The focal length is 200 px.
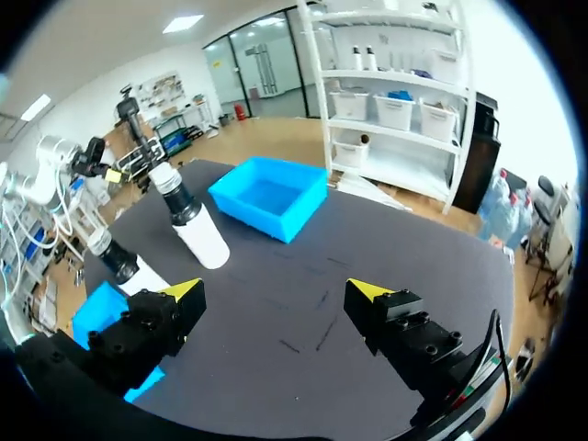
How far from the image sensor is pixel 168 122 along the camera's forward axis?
3298mm

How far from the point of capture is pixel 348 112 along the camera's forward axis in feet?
4.20

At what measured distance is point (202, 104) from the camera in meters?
3.80

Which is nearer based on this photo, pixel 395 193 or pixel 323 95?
pixel 323 95

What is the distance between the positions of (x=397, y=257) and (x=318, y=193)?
20.2 cm

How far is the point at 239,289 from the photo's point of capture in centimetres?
30.8

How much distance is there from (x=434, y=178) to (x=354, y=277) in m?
1.57

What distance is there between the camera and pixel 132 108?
1.55 meters

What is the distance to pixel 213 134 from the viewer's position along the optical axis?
3.56m

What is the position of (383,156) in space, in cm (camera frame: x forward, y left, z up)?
(158.3, -93.4, 54.5)

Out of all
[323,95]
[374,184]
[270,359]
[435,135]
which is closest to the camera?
[270,359]

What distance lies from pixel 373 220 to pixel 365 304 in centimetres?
31.7

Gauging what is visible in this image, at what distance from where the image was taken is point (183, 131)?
350.4 cm

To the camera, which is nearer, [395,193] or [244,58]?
[395,193]

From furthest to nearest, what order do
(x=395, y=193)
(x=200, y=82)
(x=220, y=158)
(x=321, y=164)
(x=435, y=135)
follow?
1. (x=200, y=82)
2. (x=220, y=158)
3. (x=321, y=164)
4. (x=395, y=193)
5. (x=435, y=135)

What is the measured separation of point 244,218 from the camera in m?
0.41

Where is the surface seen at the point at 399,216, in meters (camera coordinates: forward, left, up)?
(0.361, -0.246, -0.003)

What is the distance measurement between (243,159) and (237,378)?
2.52m

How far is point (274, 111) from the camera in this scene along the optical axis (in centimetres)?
368.2

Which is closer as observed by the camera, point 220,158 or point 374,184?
point 374,184

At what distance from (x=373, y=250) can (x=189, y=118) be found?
189.36 inches

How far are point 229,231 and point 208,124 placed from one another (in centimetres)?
453.4

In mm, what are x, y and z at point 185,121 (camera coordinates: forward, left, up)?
(3616, 2209, 2106)
